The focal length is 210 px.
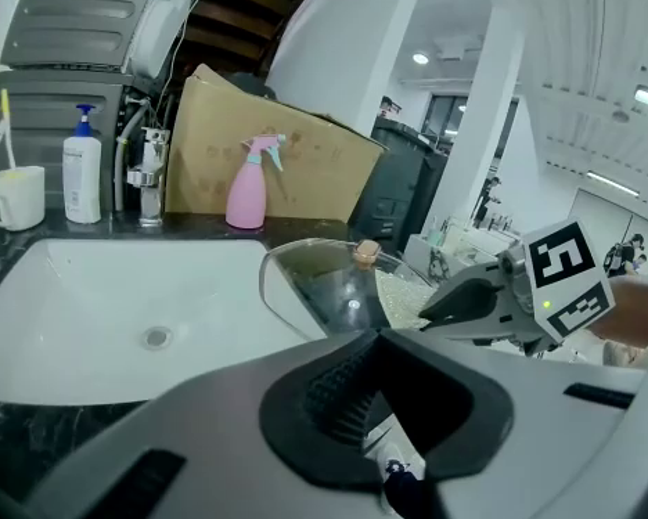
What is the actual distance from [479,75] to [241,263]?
5.901 ft

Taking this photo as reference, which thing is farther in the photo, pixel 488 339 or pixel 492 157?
pixel 492 157

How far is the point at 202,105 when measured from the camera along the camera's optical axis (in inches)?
13.16

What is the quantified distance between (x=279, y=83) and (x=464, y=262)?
1.993 metres

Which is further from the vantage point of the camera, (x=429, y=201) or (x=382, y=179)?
(x=429, y=201)

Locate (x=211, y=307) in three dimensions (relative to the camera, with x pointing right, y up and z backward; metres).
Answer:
(-0.147, -0.064, -0.269)

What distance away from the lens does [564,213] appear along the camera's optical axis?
2.852 m

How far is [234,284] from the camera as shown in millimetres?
319

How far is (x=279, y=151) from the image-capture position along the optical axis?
17.86 inches

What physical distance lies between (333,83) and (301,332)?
1145 mm

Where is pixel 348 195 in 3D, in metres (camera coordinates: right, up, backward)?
(0.073, 0.202, -0.643)

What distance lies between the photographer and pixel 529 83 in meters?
1.254

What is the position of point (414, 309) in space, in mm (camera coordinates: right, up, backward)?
(109, -64, -241)

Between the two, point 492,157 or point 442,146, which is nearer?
point 492,157

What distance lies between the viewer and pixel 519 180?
3291 millimetres

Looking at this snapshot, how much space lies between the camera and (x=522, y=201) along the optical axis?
132.94 inches

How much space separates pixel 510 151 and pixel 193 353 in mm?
6031

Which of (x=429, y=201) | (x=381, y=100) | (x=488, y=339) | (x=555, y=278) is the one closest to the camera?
(x=555, y=278)

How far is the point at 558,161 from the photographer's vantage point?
8.317ft

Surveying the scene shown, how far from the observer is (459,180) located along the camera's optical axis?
1.142 m

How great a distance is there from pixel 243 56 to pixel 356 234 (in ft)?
7.174

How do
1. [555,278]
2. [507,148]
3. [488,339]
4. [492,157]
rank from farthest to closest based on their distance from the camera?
[507,148] > [492,157] > [488,339] > [555,278]

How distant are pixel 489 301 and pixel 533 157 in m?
5.763
